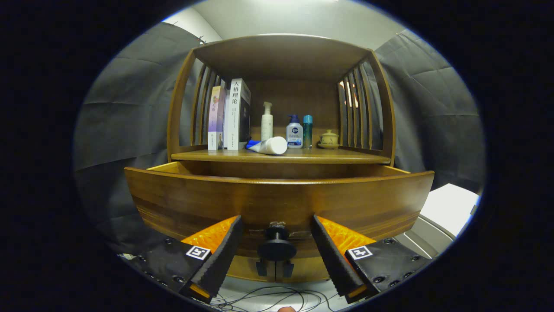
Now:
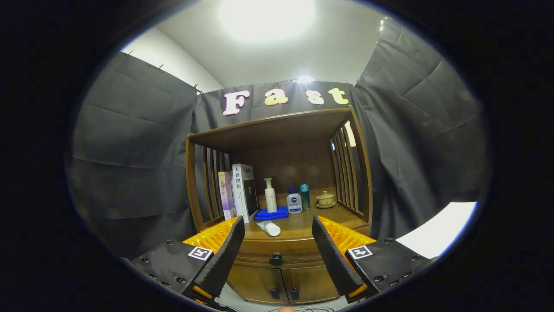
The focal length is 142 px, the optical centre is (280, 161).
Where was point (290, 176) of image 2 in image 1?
[291, 112]
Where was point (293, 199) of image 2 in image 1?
[294, 129]
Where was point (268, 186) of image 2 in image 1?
[266, 112]
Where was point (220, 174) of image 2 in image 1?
[215, 89]
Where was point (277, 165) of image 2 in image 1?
[278, 98]
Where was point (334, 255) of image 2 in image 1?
on the gripper
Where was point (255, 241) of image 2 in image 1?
[247, 160]
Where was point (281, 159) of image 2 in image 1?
[283, 92]
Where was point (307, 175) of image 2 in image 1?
[309, 112]
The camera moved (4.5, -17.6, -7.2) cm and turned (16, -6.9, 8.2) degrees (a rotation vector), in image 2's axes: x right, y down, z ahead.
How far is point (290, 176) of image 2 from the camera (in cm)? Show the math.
Same point in image 1: (291, 112)
Lens distortion: too large to triangulate
Depth by eye: about 69.2 cm
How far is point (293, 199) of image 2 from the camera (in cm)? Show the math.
Same point in image 1: (294, 129)
Lens distortion: too large to triangulate
Depth by eye: about 56.7 cm
